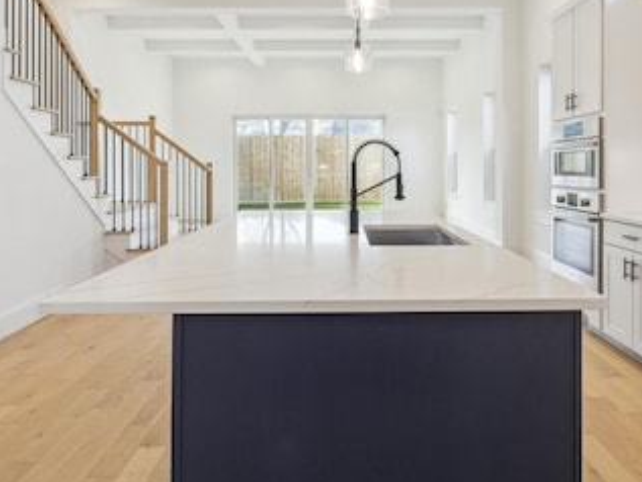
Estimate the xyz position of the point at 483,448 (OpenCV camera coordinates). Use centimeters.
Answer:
(41, 51, 150)

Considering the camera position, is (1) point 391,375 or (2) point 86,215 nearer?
(1) point 391,375

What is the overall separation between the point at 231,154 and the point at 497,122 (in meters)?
5.58

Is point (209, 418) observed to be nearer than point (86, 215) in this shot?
Yes

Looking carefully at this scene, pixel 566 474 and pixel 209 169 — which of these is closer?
pixel 566 474

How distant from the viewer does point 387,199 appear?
435 inches

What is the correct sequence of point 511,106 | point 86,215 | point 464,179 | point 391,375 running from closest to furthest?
point 391,375
point 86,215
point 511,106
point 464,179

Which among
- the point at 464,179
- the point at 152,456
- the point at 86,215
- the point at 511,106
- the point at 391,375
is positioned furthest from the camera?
the point at 464,179

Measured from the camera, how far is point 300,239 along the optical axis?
7.78 feet

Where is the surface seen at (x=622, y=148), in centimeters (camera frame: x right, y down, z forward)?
(194, -60, 355)

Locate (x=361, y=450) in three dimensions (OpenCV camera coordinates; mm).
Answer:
(107, 519, 1514)

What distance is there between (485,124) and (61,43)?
18.3 ft

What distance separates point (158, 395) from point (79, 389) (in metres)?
0.47

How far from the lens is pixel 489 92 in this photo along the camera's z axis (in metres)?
7.83

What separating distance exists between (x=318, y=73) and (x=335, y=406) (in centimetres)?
984

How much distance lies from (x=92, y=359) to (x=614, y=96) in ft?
12.3

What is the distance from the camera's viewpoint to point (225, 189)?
36.0 feet

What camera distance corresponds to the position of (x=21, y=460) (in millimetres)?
2563

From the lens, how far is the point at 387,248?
2.18m

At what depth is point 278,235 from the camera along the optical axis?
2.47m

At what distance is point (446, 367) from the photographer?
4.83 ft

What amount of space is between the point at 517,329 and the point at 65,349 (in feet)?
11.1

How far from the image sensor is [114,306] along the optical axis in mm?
1344
